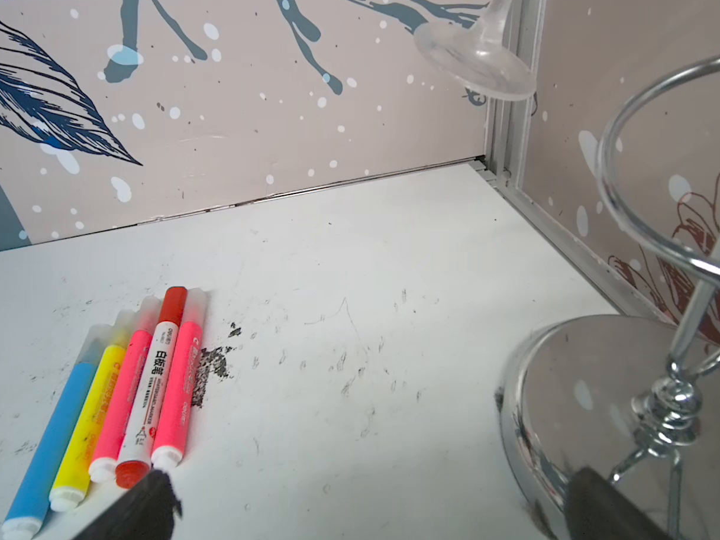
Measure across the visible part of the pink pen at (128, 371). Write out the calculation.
True size ≈ 13.1 cm
Opposite edges: (99, 482), (149, 296)
Size in the image = √((149 - 99)² + (482 - 296)²) = 193 px
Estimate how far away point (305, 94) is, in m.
0.445
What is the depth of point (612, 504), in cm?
7.9
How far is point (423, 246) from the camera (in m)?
0.357
